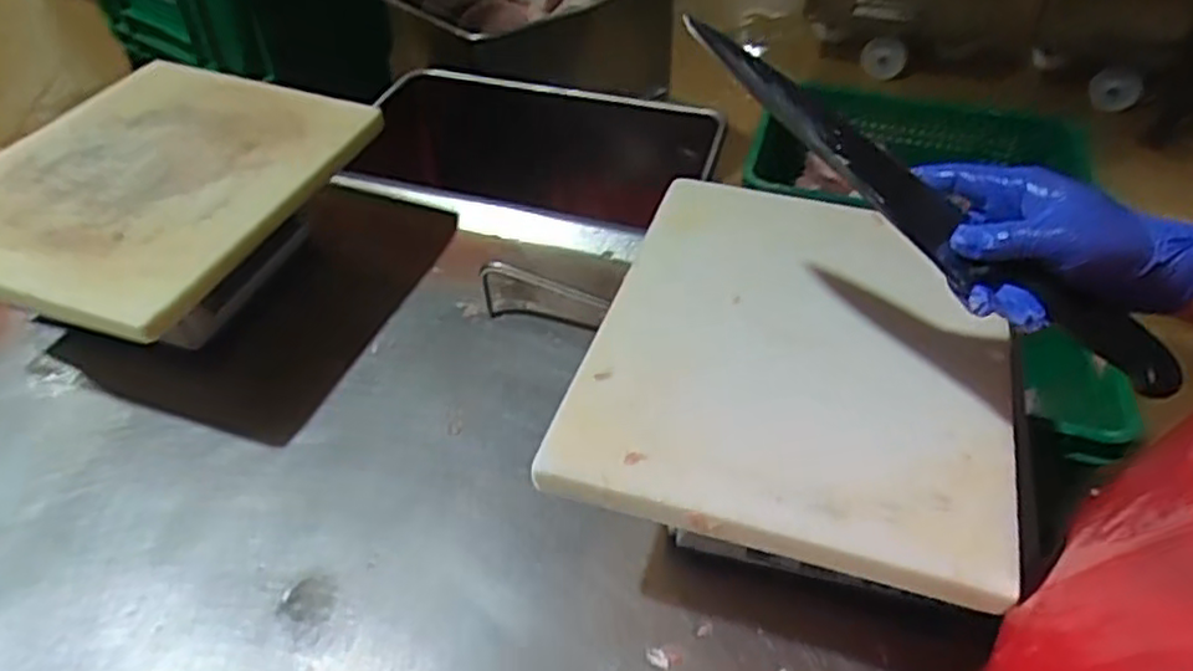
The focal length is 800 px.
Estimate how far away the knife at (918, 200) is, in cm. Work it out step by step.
Edges: (690, 34), (1183, 380)
True size across the view ≈ 36.5 cm
Size in pixels = sqrt((1183 - 690)^2 + (380 - 34)^2) = 602 px
Distance from the camera = focal length * true size / size in pixels = 800 * 36.5 / 602 = 48.5 cm
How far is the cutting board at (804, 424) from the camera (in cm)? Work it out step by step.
Edges: (533, 460), (1019, 593)
True size across the view ≈ 38.6 cm
Size in pixels = sqrt((1019 - 533)^2 + (593 - 460)^2) = 504 px
Distance from the camera = focal length * true size / size in pixels = 800 * 38.6 / 504 = 61.3 cm
